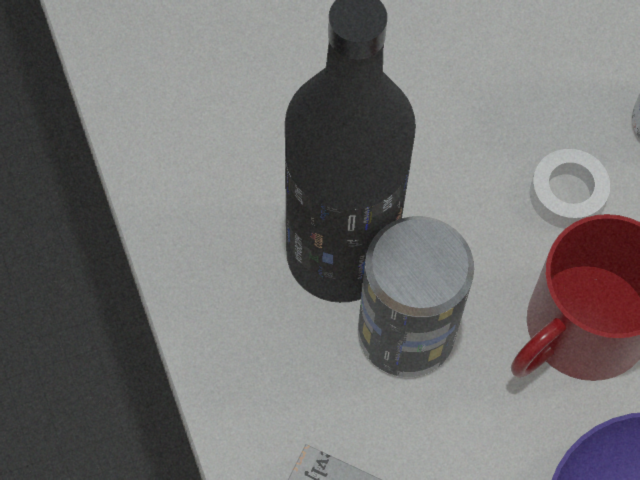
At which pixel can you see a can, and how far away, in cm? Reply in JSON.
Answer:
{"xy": [413, 295], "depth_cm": 88.2}

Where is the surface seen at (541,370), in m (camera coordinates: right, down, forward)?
(0.149, 0.088, 0.993)

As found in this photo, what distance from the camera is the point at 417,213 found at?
103.8cm

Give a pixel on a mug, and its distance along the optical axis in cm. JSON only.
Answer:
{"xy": [589, 295], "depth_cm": 101.1}

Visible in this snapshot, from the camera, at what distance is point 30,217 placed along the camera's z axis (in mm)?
1872

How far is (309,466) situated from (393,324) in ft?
0.361

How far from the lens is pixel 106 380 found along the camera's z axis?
70.34 inches

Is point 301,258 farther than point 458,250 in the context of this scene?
Yes

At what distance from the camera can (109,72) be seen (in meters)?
1.080

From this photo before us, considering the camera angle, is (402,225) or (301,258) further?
(301,258)

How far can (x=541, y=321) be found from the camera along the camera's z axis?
3.160 ft

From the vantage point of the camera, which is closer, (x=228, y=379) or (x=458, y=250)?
(x=458, y=250)

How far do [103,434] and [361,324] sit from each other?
863 millimetres

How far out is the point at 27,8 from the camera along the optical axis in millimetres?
1997

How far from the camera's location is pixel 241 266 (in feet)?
3.346

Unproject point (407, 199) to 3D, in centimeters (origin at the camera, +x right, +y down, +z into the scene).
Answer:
(6.2, -2.9, 104.3)

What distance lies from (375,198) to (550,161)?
21.5 cm

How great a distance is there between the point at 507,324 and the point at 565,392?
2.37 inches

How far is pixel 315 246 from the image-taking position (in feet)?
3.066
